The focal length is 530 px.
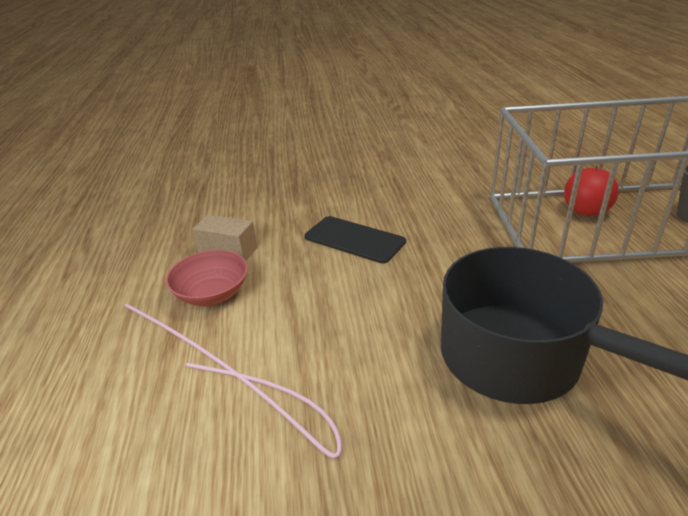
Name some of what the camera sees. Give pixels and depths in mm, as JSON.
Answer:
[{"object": "pot", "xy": [530, 311], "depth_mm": 694}, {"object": "bowl", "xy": [207, 277], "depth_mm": 789}, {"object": "phone", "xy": [356, 239], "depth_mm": 850}]

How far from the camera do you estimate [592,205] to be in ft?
2.78

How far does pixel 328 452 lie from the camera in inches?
21.01

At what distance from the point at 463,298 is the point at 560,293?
116 millimetres

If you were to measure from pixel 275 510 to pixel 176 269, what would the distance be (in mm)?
392

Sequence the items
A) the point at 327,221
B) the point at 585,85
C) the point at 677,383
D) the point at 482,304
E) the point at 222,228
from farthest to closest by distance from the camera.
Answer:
the point at 585,85
the point at 327,221
the point at 222,228
the point at 482,304
the point at 677,383

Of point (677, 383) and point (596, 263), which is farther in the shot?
point (596, 263)

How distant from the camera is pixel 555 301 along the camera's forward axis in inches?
26.05

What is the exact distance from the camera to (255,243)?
2.793 feet

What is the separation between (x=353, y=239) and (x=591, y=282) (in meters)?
0.37

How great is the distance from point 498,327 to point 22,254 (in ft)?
2.50

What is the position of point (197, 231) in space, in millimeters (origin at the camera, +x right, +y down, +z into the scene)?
(-227, -41, 821)

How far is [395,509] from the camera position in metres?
0.49

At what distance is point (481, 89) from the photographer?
1455 millimetres

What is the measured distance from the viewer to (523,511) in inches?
18.87

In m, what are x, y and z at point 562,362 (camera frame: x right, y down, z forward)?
(0.224, 0.107, 0.543)

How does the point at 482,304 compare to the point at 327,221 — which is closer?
the point at 482,304

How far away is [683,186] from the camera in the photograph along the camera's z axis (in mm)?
841
